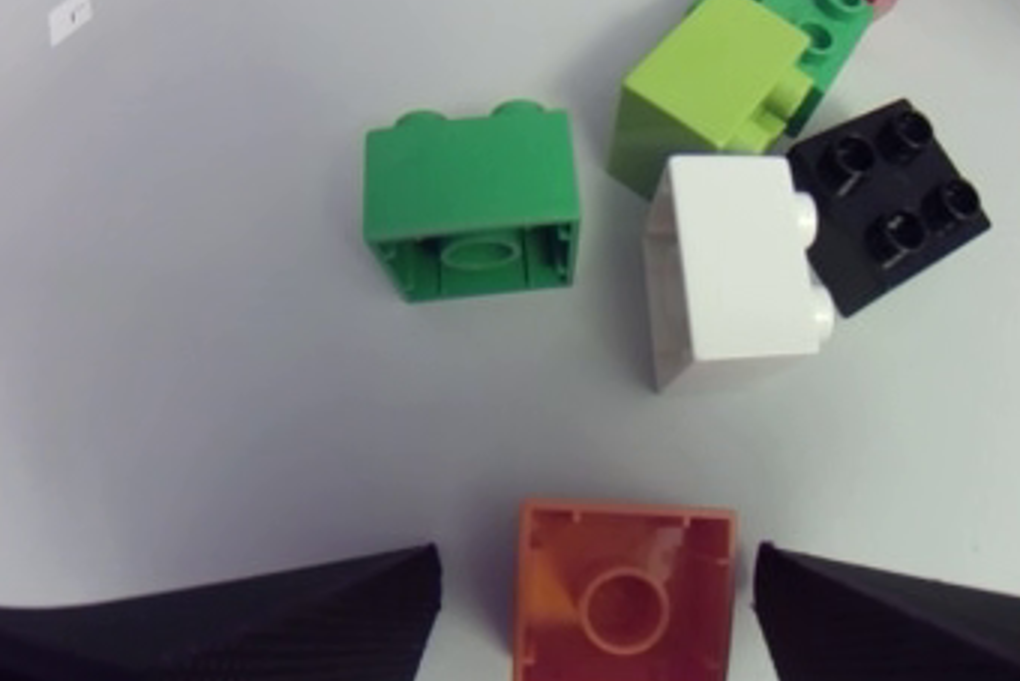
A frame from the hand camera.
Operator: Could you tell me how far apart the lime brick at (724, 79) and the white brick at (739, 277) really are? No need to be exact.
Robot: 0.03 metres
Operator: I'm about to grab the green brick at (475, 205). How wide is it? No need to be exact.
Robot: 0.03 metres
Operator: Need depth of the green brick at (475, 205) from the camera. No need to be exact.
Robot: 0.09 metres
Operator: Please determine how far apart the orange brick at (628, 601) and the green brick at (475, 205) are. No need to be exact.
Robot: 0.06 metres
